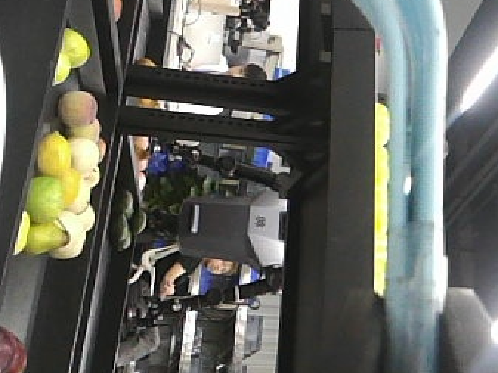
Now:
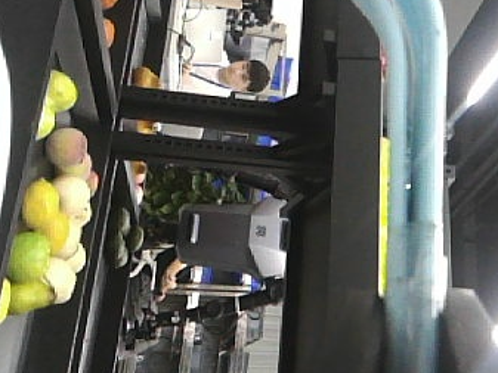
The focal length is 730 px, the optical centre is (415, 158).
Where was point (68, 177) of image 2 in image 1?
[79, 138]
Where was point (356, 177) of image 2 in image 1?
[353, 139]
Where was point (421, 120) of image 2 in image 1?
moved
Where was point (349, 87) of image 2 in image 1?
[345, 60]
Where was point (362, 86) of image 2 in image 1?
[357, 55]
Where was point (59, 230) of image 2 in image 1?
[71, 185]
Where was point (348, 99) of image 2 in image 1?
[343, 67]
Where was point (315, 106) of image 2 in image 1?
[312, 84]
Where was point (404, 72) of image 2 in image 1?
moved
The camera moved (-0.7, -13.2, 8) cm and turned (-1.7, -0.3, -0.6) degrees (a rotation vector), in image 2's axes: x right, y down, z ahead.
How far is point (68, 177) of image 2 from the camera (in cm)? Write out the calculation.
Same point in image 1: (79, 138)
Lens distortion: small
Corrected for the turn = (79, 138) rotated by (1.7, 0.3, 0.6) degrees = (84, 113)
Disparity in y = 113 − 177 = -64 px
Pixels from centre = 113 − 158 = -45 px
Depth = (focal length × move down − pixels from centre × move ahead) / disparity = (730 × (-13.2) − (-45) × 8) / (-64) = (-9636 − (-360)) / (-64) = -9276 / (-64) = 144.9 cm
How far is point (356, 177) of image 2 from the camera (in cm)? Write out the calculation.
Same point in image 1: (353, 139)
Lens distortion: small
Corrected for the turn = (353, 139) rotated by (1.7, 0.3, 0.6) degrees = (357, 117)
Disparity in y = 117 − 177 = -60 px
Pixels from centre = 117 − 158 = -41 px
Depth = (focal length × move down − pixels from centre × move ahead) / disparity = (730 × (-13.2) − (-41) × 8) / (-60) = (-9636 − (-328)) / (-60) = -9308 / (-60) = 155.1 cm
